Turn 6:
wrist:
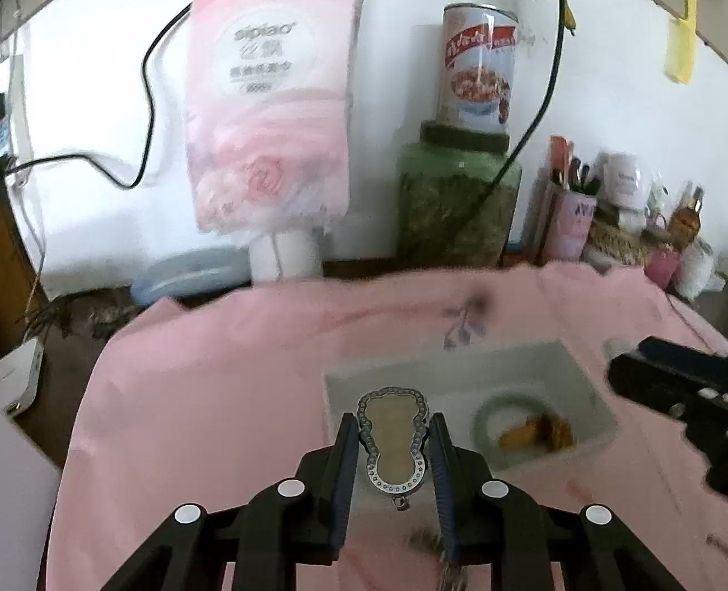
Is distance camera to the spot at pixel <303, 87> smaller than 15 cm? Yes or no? No.
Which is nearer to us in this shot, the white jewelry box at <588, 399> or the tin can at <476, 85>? white jewelry box
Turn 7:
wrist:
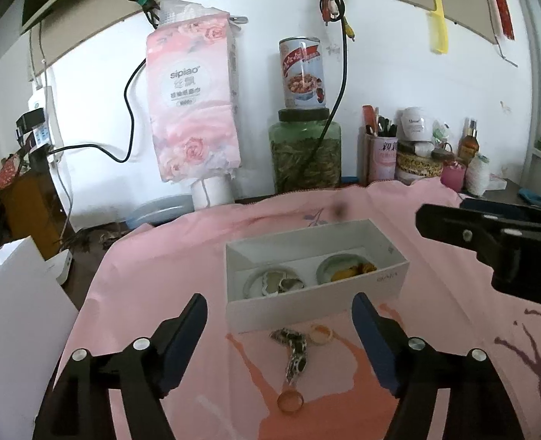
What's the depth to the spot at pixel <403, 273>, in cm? 21.1
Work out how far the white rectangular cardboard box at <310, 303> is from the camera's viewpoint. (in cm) 20.4
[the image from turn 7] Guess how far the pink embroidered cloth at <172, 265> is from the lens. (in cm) 30.9
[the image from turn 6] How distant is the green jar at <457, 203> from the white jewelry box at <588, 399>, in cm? 19.6
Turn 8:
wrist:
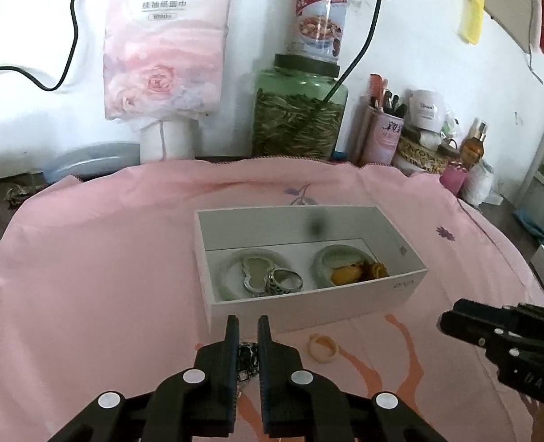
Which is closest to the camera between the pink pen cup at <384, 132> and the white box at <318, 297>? white box
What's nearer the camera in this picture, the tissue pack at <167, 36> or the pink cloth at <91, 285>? pink cloth
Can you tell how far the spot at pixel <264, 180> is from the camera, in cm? 30.8
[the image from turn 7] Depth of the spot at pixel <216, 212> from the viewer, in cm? 35.3
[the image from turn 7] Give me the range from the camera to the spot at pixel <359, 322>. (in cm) 9.3
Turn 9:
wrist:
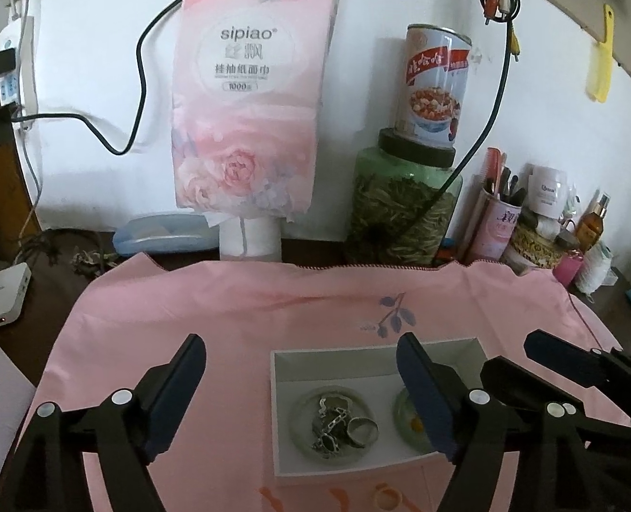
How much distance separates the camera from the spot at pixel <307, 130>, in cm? 22.8
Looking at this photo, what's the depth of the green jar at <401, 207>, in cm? 28.7
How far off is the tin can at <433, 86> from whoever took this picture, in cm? 21.4
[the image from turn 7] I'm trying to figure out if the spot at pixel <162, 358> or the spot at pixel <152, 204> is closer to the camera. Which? spot at pixel <162, 358>
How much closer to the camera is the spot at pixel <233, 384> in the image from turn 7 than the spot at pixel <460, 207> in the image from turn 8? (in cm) 24.3
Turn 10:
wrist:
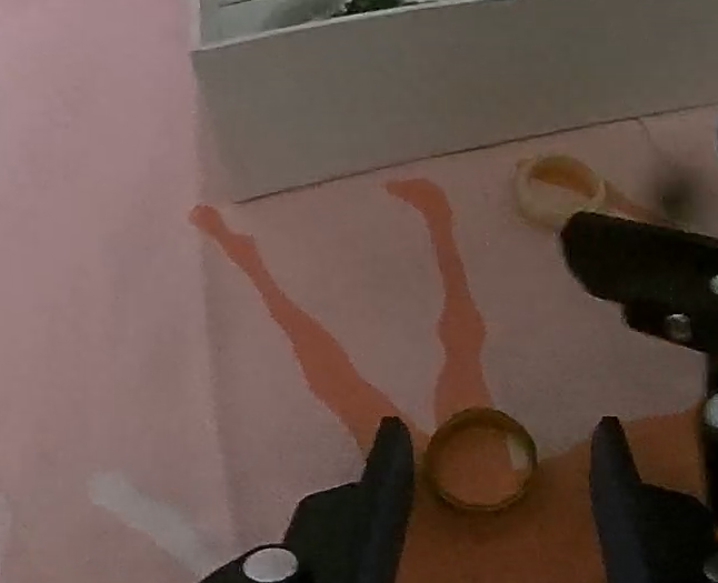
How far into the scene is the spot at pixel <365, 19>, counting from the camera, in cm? 13.4
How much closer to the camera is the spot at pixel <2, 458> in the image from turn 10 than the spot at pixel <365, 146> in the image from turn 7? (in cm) 27.9
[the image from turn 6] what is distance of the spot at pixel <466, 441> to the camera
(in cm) 21.2
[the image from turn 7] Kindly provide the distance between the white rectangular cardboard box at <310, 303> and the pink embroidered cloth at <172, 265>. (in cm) 20.5
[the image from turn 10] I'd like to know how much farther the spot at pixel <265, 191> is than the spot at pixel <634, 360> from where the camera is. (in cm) 3.1
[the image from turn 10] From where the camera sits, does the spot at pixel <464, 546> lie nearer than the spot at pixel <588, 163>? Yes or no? Yes.
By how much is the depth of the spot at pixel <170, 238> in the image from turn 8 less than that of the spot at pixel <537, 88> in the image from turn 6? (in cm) 5.6
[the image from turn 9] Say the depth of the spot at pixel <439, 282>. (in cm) 32.9
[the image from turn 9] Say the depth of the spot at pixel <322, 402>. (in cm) 21.4
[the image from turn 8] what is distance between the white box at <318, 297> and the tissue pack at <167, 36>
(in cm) 27.7
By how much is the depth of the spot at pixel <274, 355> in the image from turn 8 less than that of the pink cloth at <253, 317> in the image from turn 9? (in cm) 19.3
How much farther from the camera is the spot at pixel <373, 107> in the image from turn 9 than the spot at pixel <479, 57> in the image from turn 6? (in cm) 8.9
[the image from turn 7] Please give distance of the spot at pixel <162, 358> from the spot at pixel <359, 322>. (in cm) 8.2
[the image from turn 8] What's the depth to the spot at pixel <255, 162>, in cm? 30.6
